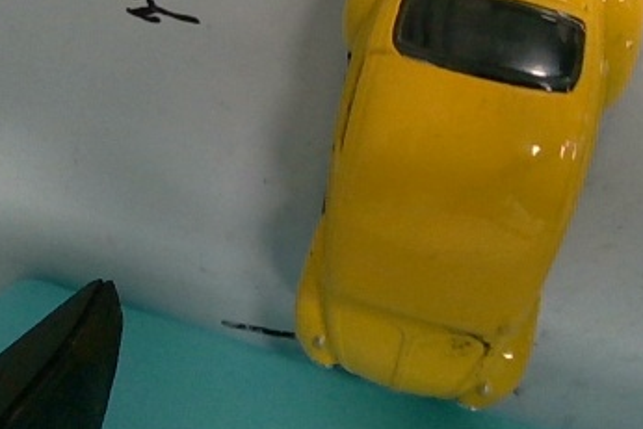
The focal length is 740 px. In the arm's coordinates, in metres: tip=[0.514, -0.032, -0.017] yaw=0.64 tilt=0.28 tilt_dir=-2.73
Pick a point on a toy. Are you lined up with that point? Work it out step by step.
Toy: at (495, 12)
Where the gripper would land: (415, 251)
Error right in the image ≈ 0.006 m
Error up in the image ≈ 0.034 m
Image right, in the arm's axes = (cos(yaw), sin(yaw)) = (cos(0.64), sin(0.64)) = (0.802, 0.597)
Image up, in the arm's axes = (-sin(yaw), cos(yaw)) = (-0.597, 0.802)
Move = error right × image right + error up × image up = 0.006 × (0.802, 0.597) + 0.034 × (-0.597, 0.802) = (-0.015, 0.031) m
New position = tip + move = (0.514, -0.032) + (-0.015, 0.031) = (0.499, -0.001) m
Distance to move = √((-0.015)² + 0.031²) = 0.034 m
Lined up (within 0.02 m)? 0.034 ≥ 0.02, so no
